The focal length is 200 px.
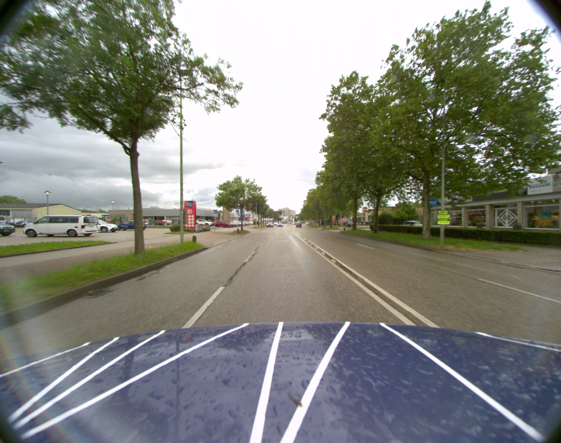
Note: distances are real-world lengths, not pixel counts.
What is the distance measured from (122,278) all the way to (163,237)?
1562 cm

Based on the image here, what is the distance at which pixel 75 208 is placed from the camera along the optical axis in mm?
76899

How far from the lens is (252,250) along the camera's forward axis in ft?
39.5

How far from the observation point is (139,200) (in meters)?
7.74

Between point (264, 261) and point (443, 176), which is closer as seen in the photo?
point (264, 261)

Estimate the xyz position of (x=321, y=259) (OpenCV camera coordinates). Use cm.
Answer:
(173, 157, 863)

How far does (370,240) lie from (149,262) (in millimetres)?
18372

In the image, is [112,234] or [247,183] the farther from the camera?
[247,183]

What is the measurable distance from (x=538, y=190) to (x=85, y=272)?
31582 mm

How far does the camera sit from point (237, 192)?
2510cm

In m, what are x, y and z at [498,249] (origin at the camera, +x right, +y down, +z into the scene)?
(11.38, 1.37, 10.33)

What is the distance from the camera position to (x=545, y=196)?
17.4m

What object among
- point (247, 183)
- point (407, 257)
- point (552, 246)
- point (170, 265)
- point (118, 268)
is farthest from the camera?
point (247, 183)

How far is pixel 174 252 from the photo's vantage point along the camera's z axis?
990cm

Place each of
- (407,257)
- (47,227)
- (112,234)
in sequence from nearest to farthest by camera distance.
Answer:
(407,257) < (47,227) < (112,234)

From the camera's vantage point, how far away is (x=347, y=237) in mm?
22560

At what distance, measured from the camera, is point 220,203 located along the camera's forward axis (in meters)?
26.9

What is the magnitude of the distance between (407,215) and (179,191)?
141 ft

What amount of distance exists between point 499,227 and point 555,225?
5877 mm

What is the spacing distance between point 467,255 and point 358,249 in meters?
5.29

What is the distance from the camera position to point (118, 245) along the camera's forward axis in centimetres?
1312

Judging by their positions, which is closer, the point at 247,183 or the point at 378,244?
the point at 378,244

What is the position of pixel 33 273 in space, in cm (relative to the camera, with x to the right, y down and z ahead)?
(-804, 162, 638)
